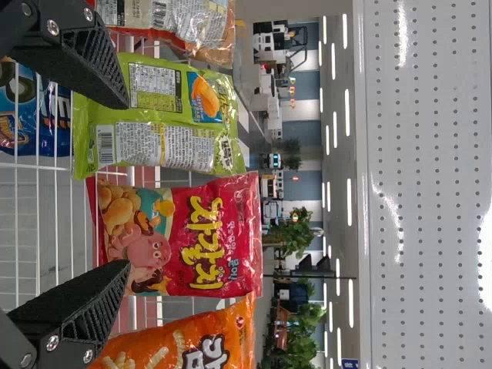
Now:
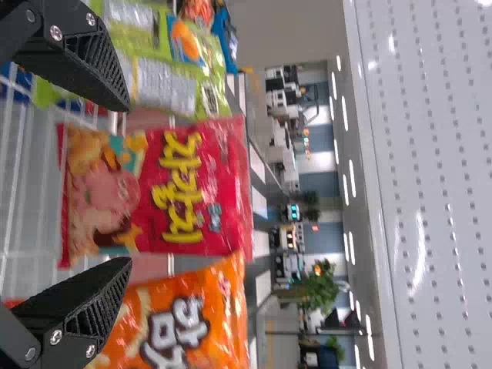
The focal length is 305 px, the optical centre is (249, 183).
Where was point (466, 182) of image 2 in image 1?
[439, 244]
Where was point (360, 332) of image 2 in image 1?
[330, 275]
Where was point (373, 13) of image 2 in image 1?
[382, 77]
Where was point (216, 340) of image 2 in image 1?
[233, 363]
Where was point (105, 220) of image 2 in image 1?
[141, 274]
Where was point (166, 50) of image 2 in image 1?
[188, 111]
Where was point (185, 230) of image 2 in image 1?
[208, 280]
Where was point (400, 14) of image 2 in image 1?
[406, 81]
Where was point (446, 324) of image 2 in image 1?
[407, 352]
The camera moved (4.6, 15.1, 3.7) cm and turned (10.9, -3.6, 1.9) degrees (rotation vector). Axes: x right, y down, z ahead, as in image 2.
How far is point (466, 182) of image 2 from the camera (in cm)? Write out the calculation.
Same point in image 1: (439, 244)
Lens distortion: small
Without the rotation = (439, 244) rotated by (-10.9, 3.6, -1.9) degrees = (482, 304)
Parallax in y = 304 - 182 = 122 px
Pixels from centre = 304 - 183 = 121 px
Depth = (focal length * move down - pixels from centre * move ahead) / parallax = (305 * 15.1 - 121 * 3.7) / 122 = (4605.5 - 447.7) / 122 = 4157.8 / 122 = 34.1 cm
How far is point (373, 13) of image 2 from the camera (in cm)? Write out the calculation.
Same point in image 1: (382, 77)
Lens distortion: small
Without the rotation = (382, 77) rotated by (-10.9, 3.6, -1.9) degrees = (396, 132)
Parallax in y = 132 - 13 = 119 px
Pixels from centre = 132 - 183 = -51 px
Depth = (focal length * move down - pixels from centre * move ahead) / parallax = (305 * 15.1 - (-51) * 3.7) / 119 = (4605.5 - (-188.7)) / 119 = 4794.2 / 119 = 40.3 cm
